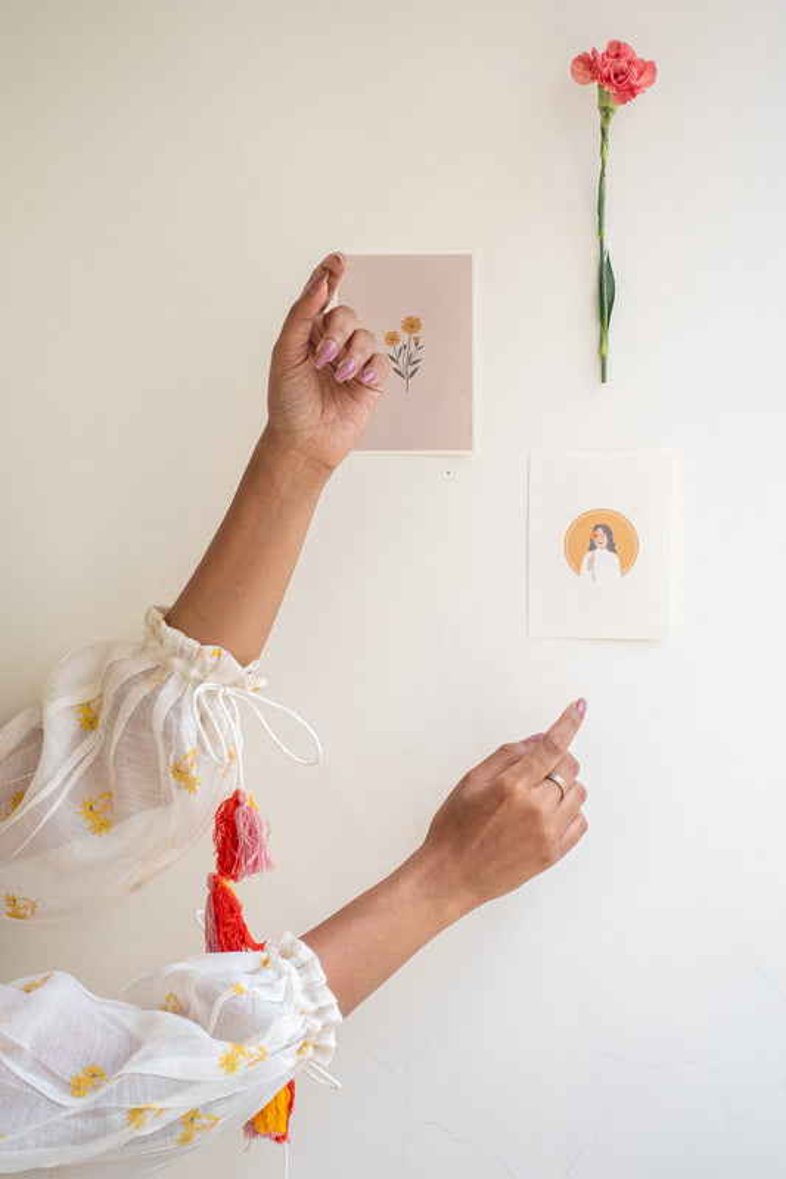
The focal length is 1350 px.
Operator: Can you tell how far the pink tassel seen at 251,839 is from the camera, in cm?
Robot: 92.2 centimetres.
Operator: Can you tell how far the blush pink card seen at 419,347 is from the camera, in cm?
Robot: 105.0 centimetres.
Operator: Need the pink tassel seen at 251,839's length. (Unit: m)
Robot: 0.058 metres.
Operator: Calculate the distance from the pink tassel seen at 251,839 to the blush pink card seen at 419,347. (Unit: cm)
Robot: 39.9 centimetres.
